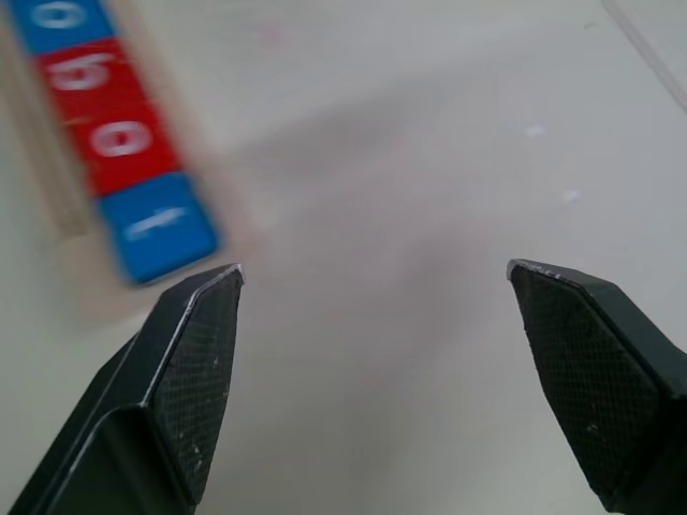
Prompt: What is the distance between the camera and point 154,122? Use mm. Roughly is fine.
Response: 154 mm

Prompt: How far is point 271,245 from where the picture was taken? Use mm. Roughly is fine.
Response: 150 mm

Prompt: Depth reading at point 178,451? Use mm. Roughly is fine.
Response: 62 mm

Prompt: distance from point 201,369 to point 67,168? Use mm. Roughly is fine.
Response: 110 mm

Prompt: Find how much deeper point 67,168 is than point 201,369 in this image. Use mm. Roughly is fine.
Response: 70 mm

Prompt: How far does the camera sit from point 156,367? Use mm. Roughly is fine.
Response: 61 mm

